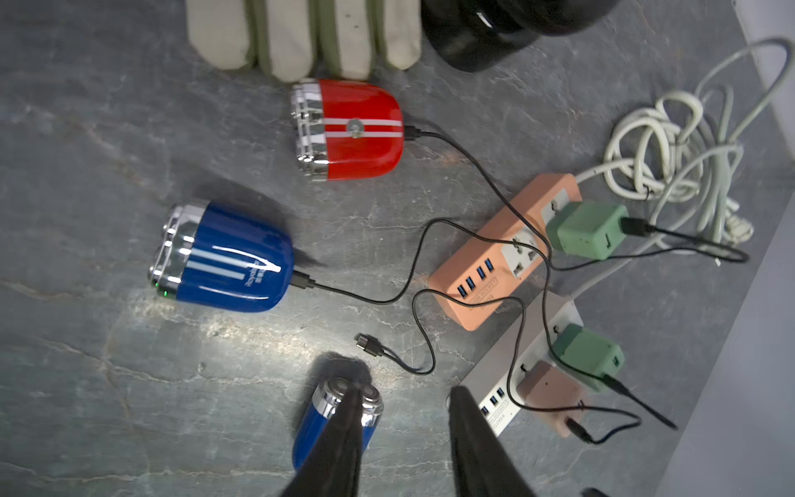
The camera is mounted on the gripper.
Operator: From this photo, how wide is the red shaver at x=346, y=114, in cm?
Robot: 6.6
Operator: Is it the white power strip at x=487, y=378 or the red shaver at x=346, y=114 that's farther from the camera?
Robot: white power strip
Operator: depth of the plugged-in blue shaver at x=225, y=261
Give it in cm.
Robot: 15.5
